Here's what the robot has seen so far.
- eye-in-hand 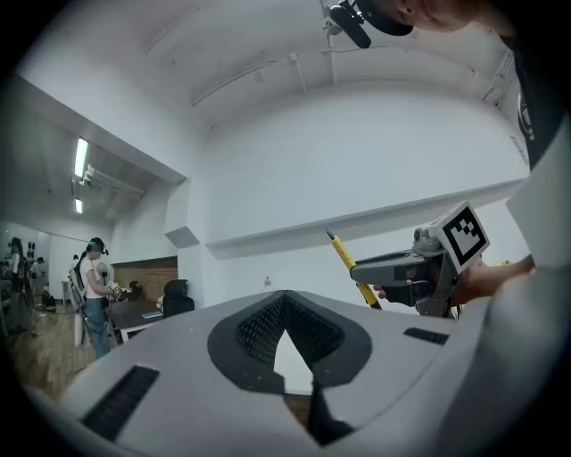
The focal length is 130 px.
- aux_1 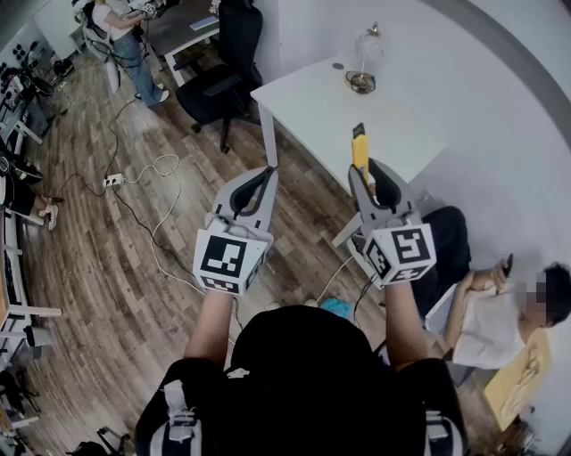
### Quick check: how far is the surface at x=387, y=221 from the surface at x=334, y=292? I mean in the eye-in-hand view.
60.3 centimeters

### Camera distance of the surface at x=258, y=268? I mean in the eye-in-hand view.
100.1 centimeters

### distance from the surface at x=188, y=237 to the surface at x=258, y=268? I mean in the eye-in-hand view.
66.4 centimeters

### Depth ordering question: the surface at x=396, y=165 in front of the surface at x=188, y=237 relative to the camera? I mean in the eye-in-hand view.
yes

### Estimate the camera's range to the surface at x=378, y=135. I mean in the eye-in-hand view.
71.6 centimeters

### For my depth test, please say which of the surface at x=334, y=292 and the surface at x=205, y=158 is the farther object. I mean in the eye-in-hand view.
the surface at x=205, y=158

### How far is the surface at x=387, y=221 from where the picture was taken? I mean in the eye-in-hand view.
77.2 centimeters

